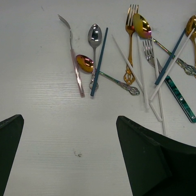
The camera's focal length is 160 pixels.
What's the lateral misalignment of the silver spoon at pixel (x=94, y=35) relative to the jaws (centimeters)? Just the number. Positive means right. 5.0
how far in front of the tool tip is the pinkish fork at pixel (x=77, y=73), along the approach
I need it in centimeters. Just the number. 19.8
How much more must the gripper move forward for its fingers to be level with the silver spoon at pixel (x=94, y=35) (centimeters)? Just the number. 27.6
